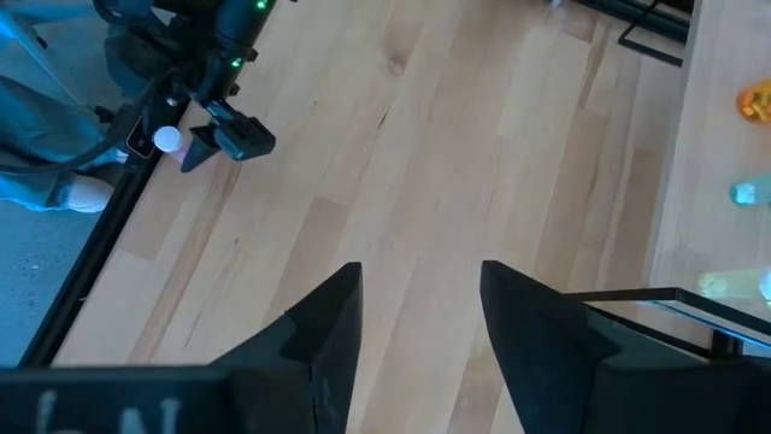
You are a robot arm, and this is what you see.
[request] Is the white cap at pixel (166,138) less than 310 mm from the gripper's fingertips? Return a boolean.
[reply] false
